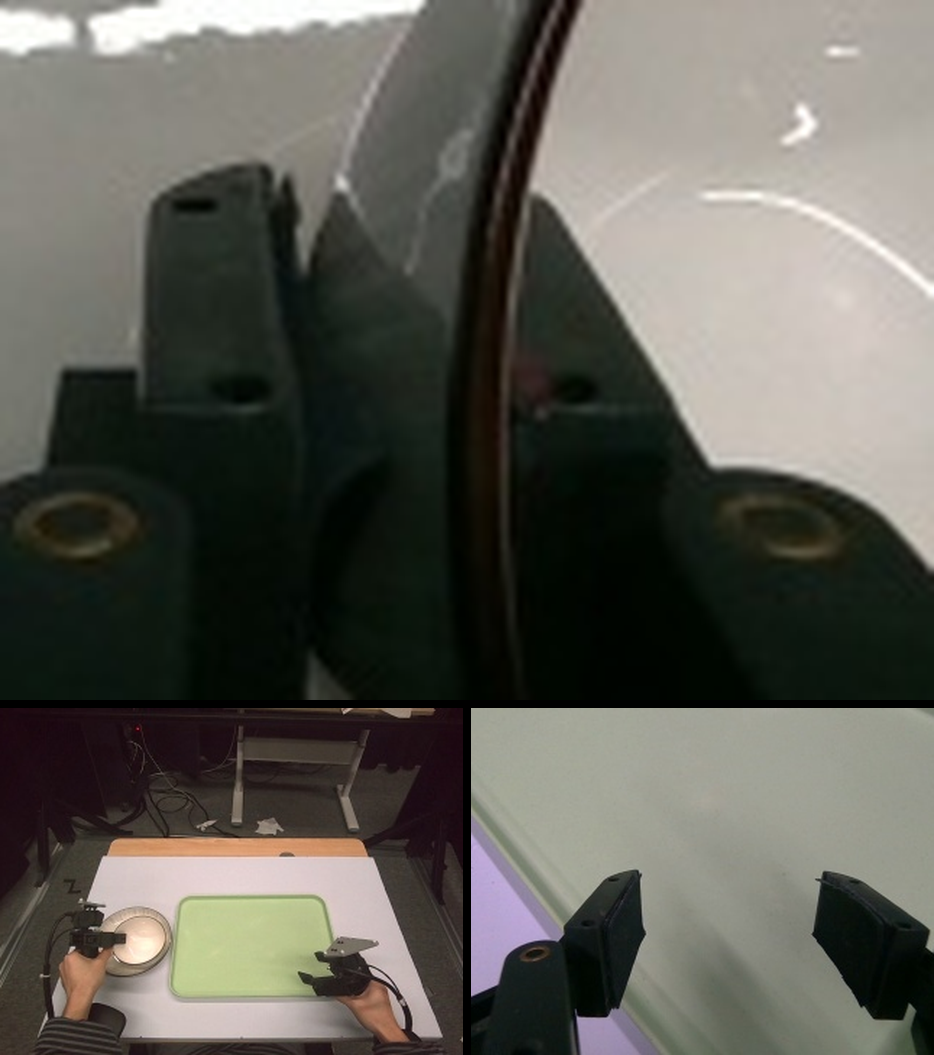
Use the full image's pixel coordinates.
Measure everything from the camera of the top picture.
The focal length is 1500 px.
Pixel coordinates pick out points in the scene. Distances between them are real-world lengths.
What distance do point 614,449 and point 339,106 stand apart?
0.259 feet

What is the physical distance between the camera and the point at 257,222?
0.341 feet

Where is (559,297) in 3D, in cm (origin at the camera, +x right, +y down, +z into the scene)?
(0.5, -0.3, 9.1)

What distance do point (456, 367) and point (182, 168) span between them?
2.87 inches

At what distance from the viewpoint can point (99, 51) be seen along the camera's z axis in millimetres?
139

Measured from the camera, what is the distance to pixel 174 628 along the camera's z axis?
6.5 centimetres

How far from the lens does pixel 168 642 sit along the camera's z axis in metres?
0.064

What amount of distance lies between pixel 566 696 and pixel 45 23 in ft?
0.284

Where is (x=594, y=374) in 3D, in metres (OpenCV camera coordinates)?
(0.006, 0.001, 0.083)

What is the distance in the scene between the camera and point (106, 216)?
0.138 meters

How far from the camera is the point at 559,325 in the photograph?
8.8cm

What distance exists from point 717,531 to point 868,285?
0.268ft

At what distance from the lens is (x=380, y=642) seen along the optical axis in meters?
0.082

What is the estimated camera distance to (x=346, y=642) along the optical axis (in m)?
0.086

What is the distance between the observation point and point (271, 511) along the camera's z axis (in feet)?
0.259

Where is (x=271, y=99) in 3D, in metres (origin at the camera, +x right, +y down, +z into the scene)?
(-0.020, -0.025, 0.146)
